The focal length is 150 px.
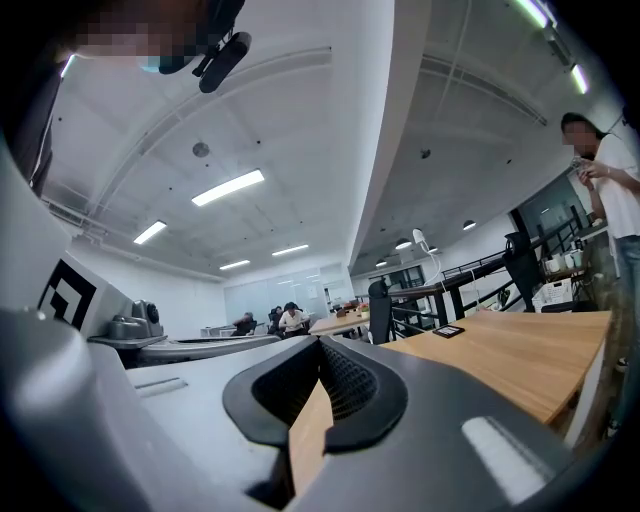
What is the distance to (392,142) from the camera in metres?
0.98

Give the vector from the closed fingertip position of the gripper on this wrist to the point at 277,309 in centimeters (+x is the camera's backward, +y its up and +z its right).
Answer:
(-454.3, -161.3, -139.0)

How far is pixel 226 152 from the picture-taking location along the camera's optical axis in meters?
1.92

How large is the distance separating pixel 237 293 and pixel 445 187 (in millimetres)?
8023

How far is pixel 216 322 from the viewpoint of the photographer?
15.774 feet

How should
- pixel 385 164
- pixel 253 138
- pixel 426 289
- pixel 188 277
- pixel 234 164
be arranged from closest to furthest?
pixel 426 289, pixel 385 164, pixel 253 138, pixel 234 164, pixel 188 277

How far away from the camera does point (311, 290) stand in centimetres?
522.7

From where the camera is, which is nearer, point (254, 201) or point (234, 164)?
point (234, 164)

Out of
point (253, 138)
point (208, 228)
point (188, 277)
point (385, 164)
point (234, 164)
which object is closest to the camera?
point (385, 164)

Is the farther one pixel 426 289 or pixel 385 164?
pixel 385 164

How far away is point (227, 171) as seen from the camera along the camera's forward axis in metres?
2.26

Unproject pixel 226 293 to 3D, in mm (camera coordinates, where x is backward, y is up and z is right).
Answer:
(-5501, -1445, -3840)

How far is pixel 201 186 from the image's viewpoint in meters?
2.35

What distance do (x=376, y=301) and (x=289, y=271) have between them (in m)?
4.45

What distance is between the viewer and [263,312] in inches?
202.34

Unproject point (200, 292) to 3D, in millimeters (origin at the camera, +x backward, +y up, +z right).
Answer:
(-4626, -1265, -4416)

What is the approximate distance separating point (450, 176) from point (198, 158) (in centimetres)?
565.9

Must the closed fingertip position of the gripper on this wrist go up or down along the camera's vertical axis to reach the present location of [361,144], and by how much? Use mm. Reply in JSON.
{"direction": "up", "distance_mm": 1276}

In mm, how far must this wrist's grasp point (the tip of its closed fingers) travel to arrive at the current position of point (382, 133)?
1358

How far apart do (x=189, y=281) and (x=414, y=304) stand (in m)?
9.37

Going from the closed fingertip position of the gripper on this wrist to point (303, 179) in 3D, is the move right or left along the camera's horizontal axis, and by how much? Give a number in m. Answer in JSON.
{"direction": "left", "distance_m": 0.354}

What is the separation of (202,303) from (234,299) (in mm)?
1225

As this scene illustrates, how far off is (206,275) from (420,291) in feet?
19.87

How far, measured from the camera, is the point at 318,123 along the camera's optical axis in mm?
1853

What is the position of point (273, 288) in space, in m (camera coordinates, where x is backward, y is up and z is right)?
(-5.377, -1.124, -1.741)

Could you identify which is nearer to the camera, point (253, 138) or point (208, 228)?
point (253, 138)

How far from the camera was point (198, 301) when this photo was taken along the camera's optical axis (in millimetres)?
4429
